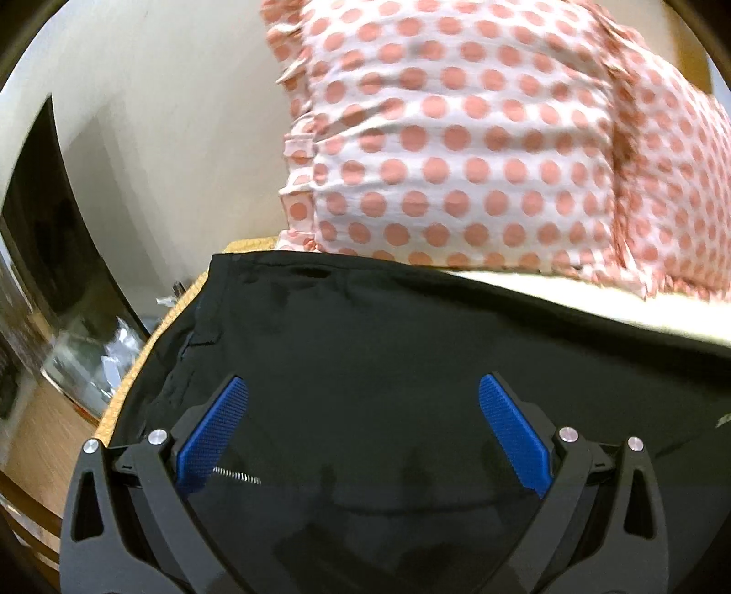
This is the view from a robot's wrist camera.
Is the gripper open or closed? Open
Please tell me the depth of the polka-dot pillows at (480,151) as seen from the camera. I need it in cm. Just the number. 24.6
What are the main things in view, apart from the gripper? Dark fabric, dotted pillows, a pale wall
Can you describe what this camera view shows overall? A dark piece of fabric, which looks like a garment, is spread over a light-coloured surface like a bed or sofa. Behind it are white pillows with pinkish-orange dots, set near a plain pale wall. Two gripper fingers with blue pads reach in from the bottom of the view.
